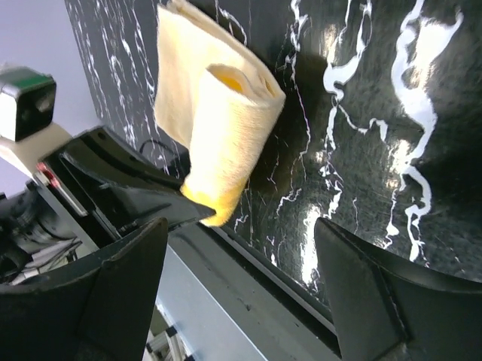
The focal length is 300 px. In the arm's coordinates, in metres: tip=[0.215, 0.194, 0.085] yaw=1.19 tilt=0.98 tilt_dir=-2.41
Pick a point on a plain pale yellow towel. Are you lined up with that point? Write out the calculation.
Plain pale yellow towel: at (220, 99)
Going straight down, the gripper lands at: (335, 179)
Error right in the image ≈ -0.046 m
Error up in the image ≈ 0.050 m
Image right, in the arm's axes = (cos(yaw), sin(yaw)) = (cos(1.19), sin(1.19)) = (0.372, 0.928)
Image up, in the arm's axes = (-sin(yaw), cos(yaw)) = (-0.928, 0.372)
Move = error right × image right + error up × image up = -0.046 × (0.372, 0.928) + 0.050 × (-0.928, 0.372) = (-0.064, -0.024) m
Target = tip + move = (0.215, 0.194) + (-0.064, -0.024) = (0.151, 0.170) m
Length of the move = √((-0.064)² + (-0.024)²) = 0.068 m
Lined up (within 0.02 m)? 0.068 ≥ 0.02, so no
